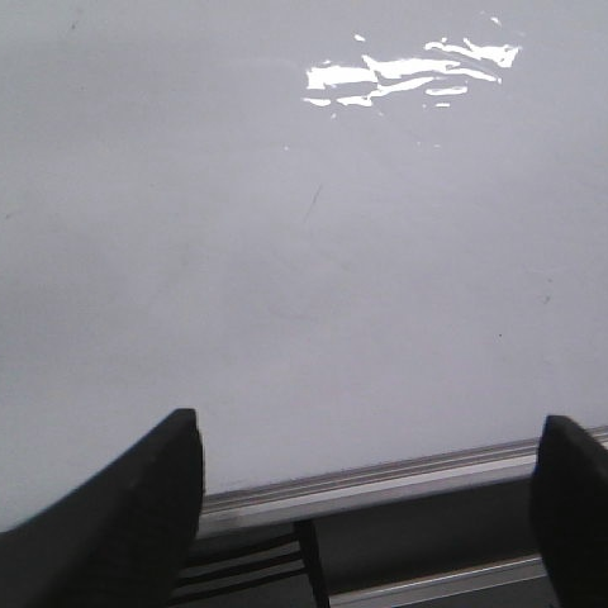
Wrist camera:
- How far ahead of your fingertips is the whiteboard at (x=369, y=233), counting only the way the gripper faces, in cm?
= 15.1
